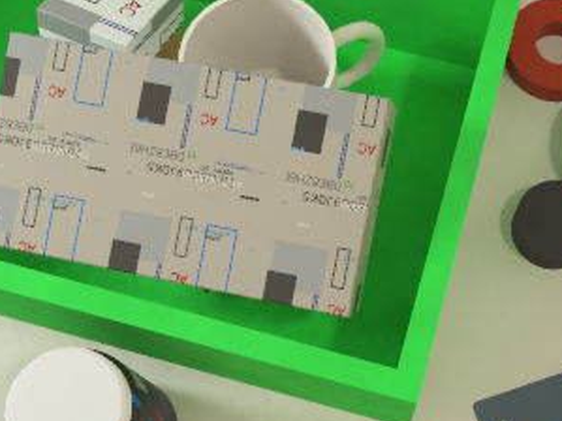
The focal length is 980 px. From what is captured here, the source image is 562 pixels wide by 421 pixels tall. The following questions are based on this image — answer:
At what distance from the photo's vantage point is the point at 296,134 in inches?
19.73

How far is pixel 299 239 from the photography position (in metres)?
0.50

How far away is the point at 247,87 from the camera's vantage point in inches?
19.96

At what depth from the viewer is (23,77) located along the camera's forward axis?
532 millimetres

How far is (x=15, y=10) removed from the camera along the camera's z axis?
0.71 metres
